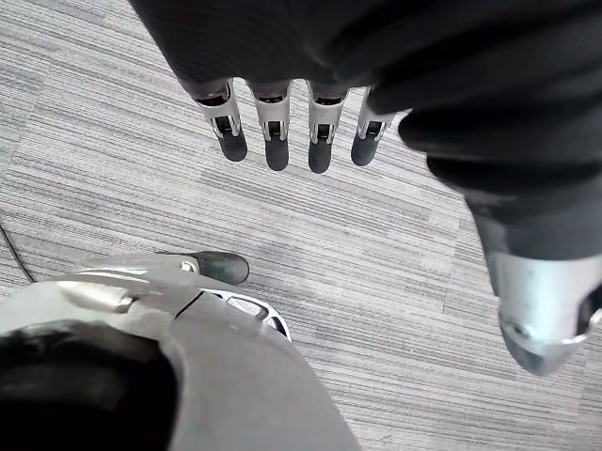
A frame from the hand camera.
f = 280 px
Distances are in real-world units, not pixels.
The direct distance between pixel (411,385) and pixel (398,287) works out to 21.3 cm.
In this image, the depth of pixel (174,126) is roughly 56.5 cm.
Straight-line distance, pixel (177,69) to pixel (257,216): 50.5 cm.
